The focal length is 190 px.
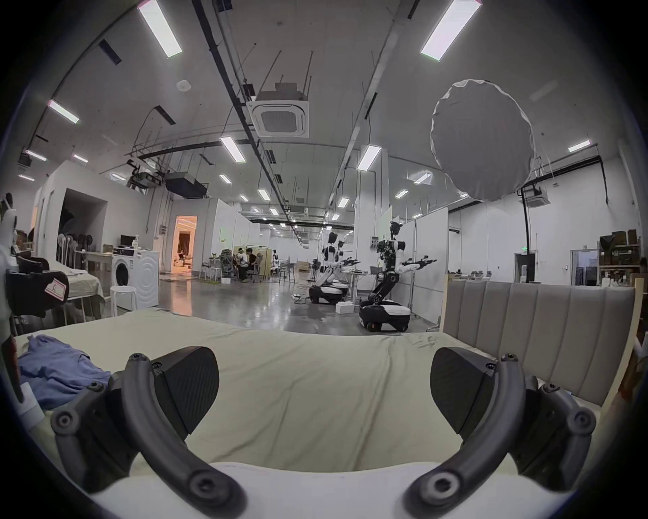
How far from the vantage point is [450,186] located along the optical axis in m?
7.407

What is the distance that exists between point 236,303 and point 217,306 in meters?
0.415

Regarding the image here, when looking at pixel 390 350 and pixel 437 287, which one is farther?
pixel 437 287

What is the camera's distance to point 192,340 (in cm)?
68.3

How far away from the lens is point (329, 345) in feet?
2.900

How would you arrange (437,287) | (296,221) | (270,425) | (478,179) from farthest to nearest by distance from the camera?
(296,221) > (437,287) > (478,179) > (270,425)

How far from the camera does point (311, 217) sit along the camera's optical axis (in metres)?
9.132

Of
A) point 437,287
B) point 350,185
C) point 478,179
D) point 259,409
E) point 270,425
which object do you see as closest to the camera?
point 270,425

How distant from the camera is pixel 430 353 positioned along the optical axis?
0.745 meters

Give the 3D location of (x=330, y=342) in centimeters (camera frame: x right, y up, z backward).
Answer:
(3.5, -42.0, -92.2)

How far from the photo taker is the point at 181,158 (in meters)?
5.800

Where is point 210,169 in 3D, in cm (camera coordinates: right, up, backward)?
(-520.9, 415.8, -718.0)

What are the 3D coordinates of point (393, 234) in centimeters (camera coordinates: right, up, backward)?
(101.5, 37.4, -267.1)

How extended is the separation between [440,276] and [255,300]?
11.703ft

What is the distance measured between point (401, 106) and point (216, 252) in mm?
7873

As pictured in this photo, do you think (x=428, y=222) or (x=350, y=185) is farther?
(x=350, y=185)

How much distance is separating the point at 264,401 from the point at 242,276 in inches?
259.69

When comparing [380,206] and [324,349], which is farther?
[380,206]

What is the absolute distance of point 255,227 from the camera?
8883 millimetres

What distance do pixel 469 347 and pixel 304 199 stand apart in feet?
30.956

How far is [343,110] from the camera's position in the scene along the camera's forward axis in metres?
4.426

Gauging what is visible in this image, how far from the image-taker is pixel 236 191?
26.762 feet

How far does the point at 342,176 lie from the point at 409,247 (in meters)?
4.963
